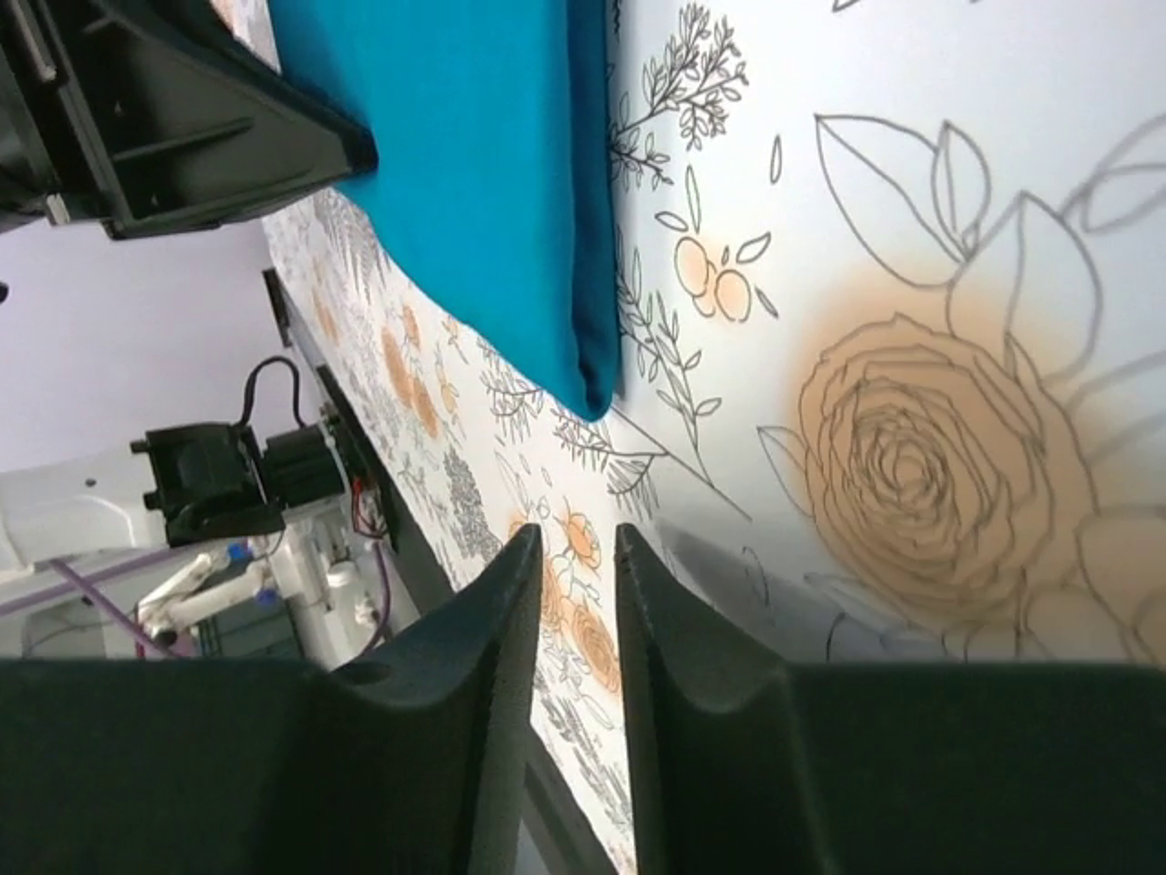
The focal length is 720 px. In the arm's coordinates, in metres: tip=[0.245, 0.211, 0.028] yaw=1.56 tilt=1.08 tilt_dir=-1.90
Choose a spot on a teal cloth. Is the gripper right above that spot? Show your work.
Teal cloth: pixel (480, 95)
Spot straight below the gripper: (646, 511)
Error right in the image ~ -0.045 m
Error up in the image ~ 0.078 m
Image right, in the arm's axes = (cos(yaw), sin(yaw)) = (cos(1.56), sin(1.56)) = (0.011, 1.000)
Image up, in the arm's axes = (-sin(yaw), cos(yaw)) = (-1.000, 0.011)
Move = error right * image right + error up * image up = -0.045 * (0.011, 1.000) + 0.078 * (-1.000, 0.011) = (-0.078, -0.044) m
Goal = tip + move = (0.245, 0.211) + (-0.078, -0.044) = (0.167, 0.167) m
Distance to move = sqrt((-0.078)**2 + (-0.044)**2) = 0.090 m
Lined up (within 0.02 m)? 0.090 >= 0.02, so no
